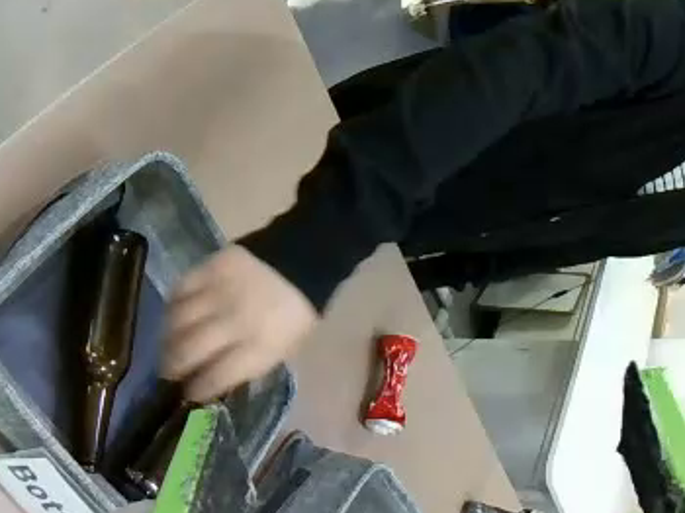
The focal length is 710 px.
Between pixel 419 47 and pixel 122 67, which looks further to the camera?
pixel 419 47

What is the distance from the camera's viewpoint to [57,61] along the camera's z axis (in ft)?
4.712

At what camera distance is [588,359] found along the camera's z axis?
66.43 inches

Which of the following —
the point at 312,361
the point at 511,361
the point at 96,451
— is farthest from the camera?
the point at 511,361

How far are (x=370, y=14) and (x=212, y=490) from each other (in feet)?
8.275

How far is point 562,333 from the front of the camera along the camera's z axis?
2.791m

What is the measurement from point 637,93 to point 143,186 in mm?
532

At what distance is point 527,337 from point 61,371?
246.9cm

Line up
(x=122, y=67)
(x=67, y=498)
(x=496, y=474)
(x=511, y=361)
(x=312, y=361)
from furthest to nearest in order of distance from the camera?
(x=511, y=361)
(x=496, y=474)
(x=312, y=361)
(x=122, y=67)
(x=67, y=498)

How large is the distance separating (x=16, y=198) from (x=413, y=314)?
2.003ft

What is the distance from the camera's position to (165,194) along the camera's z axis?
573mm

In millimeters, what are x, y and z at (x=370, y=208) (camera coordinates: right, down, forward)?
(21, -36, 533)

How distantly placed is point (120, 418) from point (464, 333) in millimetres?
2493

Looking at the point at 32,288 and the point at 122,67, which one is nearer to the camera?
the point at 32,288

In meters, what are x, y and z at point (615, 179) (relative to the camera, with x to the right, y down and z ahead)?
(0.334, -0.093, 0.823)

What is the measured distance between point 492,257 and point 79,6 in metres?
1.094

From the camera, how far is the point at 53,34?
1.429m

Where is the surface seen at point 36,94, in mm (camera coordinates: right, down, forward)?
(-658, -335, 1396)

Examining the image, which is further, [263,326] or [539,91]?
[539,91]

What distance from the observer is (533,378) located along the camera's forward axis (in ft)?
8.120

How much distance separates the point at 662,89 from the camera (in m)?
0.731

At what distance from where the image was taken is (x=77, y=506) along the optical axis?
0.482 m

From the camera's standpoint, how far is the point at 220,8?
69.8cm
